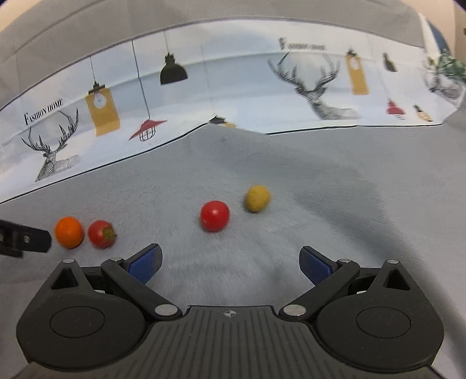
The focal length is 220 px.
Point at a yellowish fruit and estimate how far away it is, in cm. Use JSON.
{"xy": [258, 196], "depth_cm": 21.9}
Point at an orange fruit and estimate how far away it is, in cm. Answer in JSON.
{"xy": [68, 229], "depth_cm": 18.8}
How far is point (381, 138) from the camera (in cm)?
33.5
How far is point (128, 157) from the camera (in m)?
0.32
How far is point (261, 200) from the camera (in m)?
0.22
